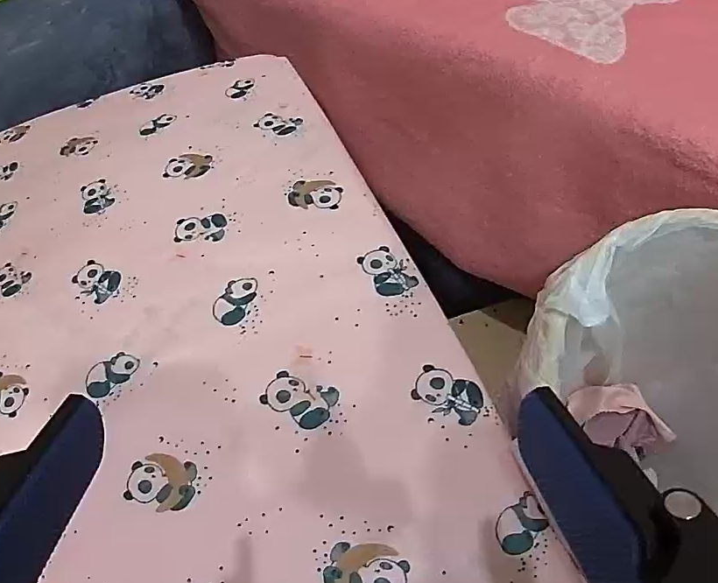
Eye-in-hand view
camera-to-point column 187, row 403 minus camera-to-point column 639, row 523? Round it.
approximately 0.18 m

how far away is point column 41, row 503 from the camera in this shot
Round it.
approximately 0.08 m

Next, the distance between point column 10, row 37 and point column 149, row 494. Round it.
approximately 0.75 m

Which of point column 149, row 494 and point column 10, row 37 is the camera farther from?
point column 10, row 37

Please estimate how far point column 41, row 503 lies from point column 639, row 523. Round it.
approximately 0.10 m

